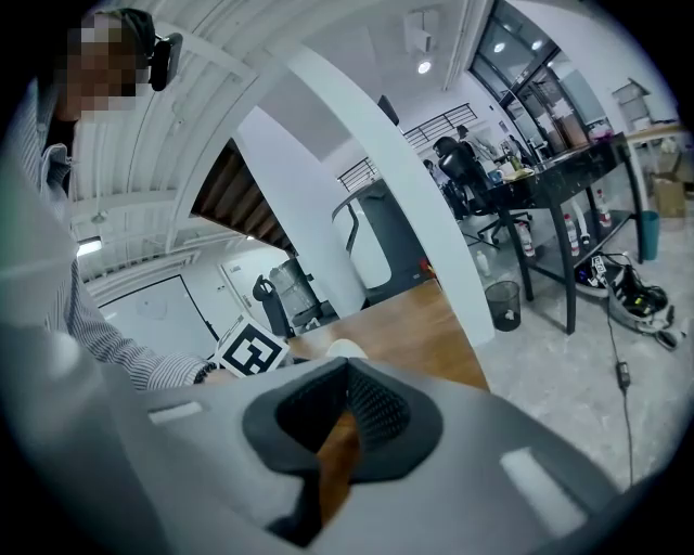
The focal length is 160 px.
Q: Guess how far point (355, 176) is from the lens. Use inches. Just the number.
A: 240.2
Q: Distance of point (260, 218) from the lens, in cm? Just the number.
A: 241.4
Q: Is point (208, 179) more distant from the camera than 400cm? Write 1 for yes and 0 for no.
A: 0
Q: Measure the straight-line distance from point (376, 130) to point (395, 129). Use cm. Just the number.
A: 9.7
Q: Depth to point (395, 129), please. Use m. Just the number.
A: 0.664
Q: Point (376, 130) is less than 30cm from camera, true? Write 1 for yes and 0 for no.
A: 0
